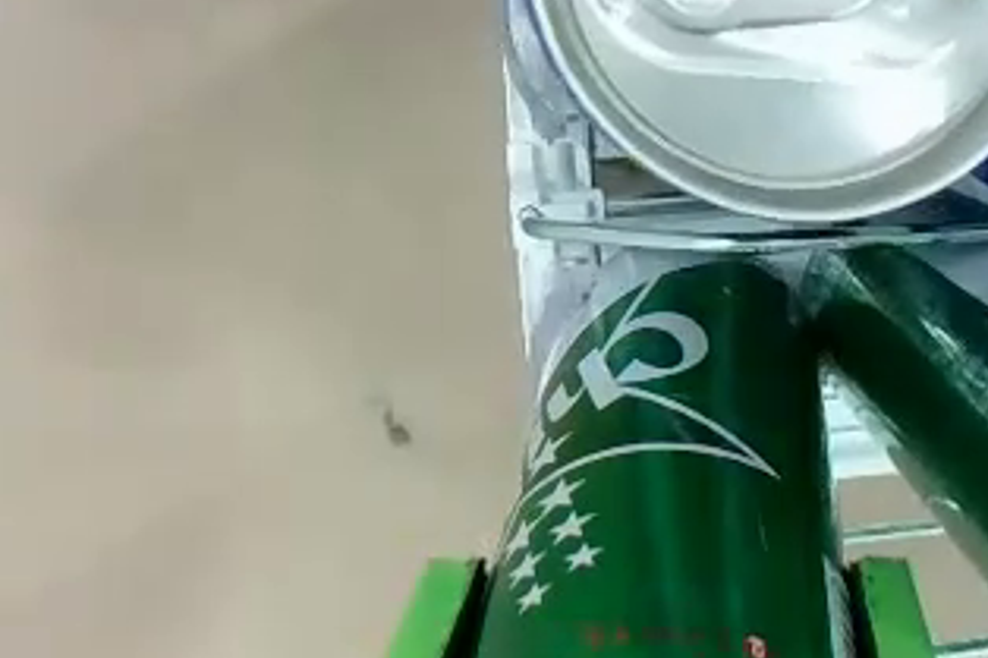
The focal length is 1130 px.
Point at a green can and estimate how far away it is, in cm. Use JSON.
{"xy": [652, 590], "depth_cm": 11.3}
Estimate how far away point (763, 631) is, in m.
0.110
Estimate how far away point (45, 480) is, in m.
0.245
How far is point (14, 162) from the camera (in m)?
0.227
